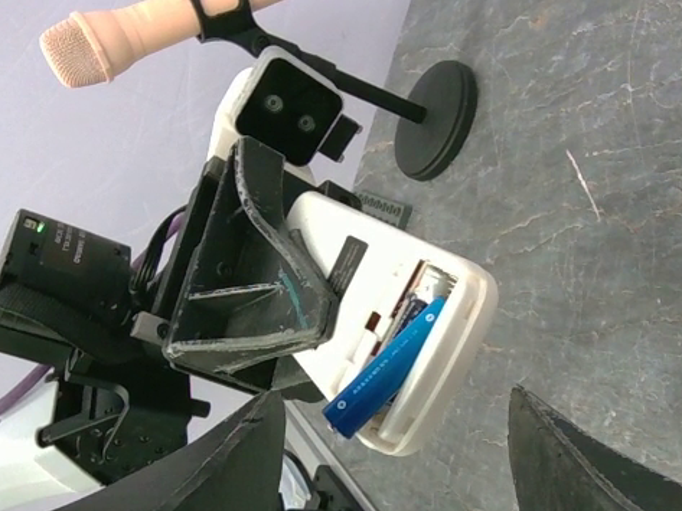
The lateral move that lines the hand up with the blue battery at (x=384, y=372) is 0.3 centimeters to the left.
